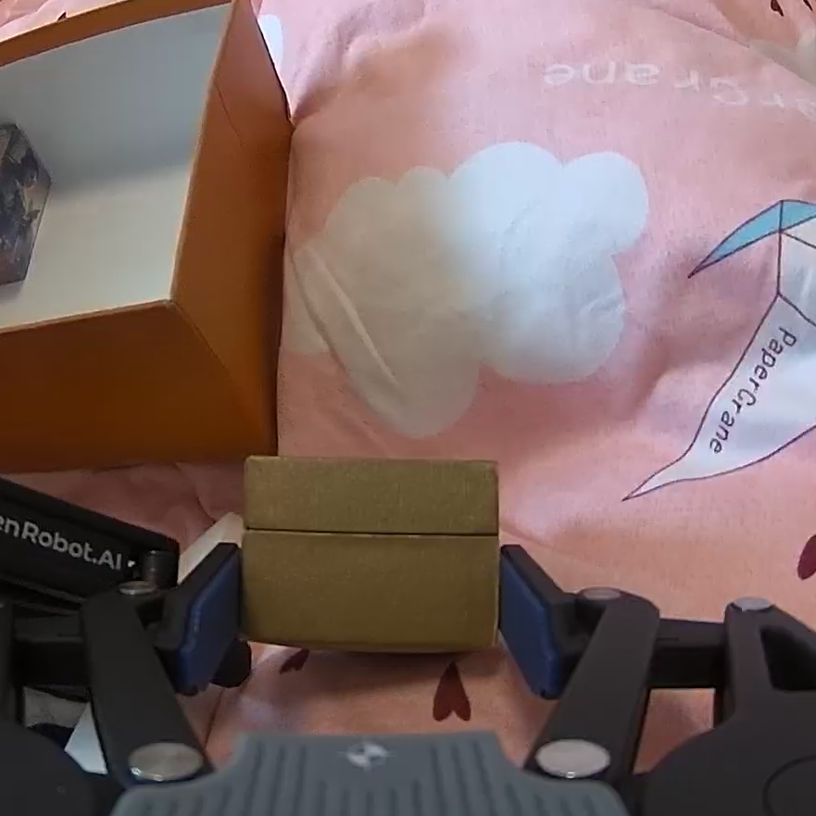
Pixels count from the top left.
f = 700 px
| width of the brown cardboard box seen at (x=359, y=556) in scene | 52 millimeters |
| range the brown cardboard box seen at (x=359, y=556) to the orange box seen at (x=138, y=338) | 125 millimeters |
